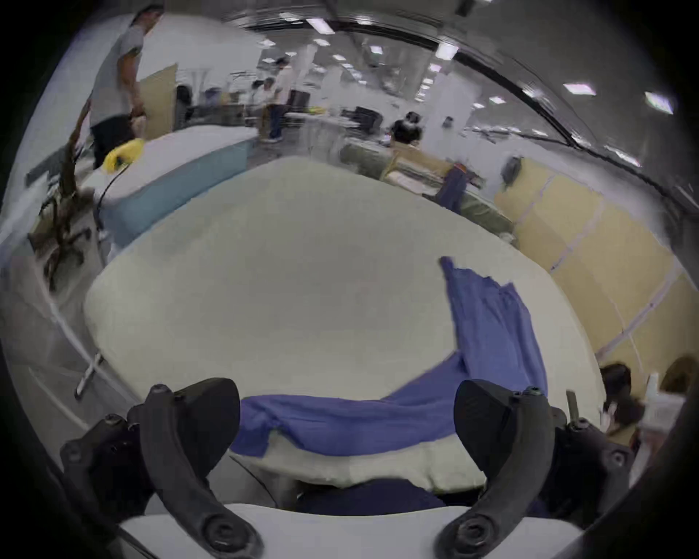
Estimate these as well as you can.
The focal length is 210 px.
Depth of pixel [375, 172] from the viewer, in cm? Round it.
Roughly 191 centimetres.
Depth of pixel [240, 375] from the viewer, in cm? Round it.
Roughly 26 centimetres.
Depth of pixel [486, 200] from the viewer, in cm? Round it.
Roughly 208 centimetres.
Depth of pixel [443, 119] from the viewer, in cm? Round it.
Roughly 450 centimetres.
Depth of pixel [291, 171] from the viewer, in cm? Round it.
Roughly 86 centimetres.
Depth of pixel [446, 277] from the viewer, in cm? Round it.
Roughly 58 centimetres.
